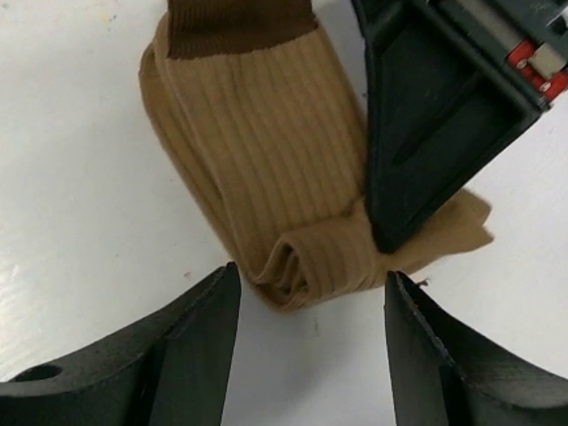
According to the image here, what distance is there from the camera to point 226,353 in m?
0.132

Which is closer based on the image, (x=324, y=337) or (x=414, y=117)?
(x=414, y=117)

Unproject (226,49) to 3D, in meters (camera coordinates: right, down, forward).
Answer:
(-0.022, -0.065, 0.208)

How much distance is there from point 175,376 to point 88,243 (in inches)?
4.44

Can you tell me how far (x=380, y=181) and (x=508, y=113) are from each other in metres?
0.052

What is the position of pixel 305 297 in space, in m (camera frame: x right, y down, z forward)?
(0.008, 0.031, 0.189)

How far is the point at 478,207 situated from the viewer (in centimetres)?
19.7

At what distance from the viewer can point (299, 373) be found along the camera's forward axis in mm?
208

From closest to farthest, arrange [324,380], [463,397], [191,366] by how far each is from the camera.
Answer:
[463,397] → [191,366] → [324,380]

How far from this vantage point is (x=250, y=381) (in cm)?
20.1

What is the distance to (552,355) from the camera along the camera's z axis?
0.832 ft

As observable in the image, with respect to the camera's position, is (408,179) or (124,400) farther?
(408,179)

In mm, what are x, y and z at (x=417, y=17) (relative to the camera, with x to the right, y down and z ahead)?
(46, -68, 176)

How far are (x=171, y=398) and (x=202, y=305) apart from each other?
0.081ft

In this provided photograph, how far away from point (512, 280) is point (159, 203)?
0.176 m

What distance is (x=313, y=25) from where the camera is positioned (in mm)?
223

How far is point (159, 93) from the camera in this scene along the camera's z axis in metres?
0.205

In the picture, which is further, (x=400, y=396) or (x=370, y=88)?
(x=370, y=88)

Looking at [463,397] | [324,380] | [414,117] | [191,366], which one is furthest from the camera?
[324,380]

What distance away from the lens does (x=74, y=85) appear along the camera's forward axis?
0.200 m

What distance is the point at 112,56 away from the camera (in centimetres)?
20.7

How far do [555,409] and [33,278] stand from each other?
7.07 inches

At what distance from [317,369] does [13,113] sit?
0.488ft
